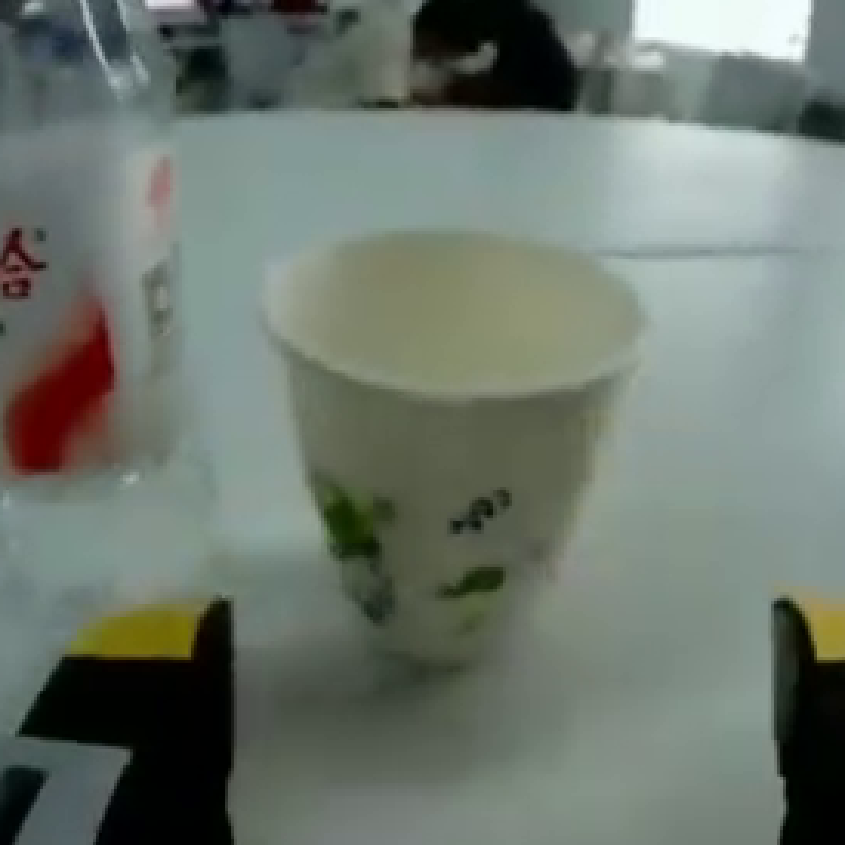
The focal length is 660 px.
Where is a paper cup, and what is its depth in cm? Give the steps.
Pixel: (454, 328)
Edge pixels: (432, 235), (529, 602)
Span in pixels = √((529 - 432)² + (602 - 235)²) = 380 px
True span ≈ 8.0 cm
Distance = focal length × true span / span in pixels = 660 × 8.0 / 380 = 13.9 cm
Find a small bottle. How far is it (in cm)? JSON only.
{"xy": [16, 168], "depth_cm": 6.9}
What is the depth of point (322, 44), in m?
2.06
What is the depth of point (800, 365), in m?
0.28
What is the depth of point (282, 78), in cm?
199.1
